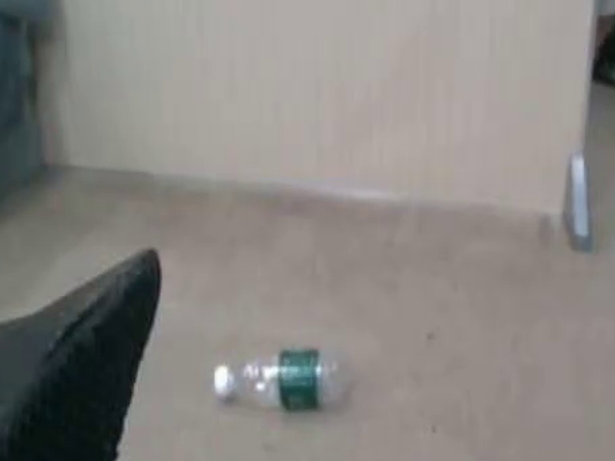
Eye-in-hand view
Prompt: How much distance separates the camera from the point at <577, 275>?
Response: 122 cm, roughly.

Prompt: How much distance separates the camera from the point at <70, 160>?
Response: 174 cm, roughly.

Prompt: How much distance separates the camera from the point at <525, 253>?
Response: 129 cm, roughly.

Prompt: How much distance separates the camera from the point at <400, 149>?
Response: 148 cm, roughly.

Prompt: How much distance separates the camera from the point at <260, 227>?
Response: 140 cm, roughly.

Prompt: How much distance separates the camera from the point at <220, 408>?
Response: 96 cm, roughly.

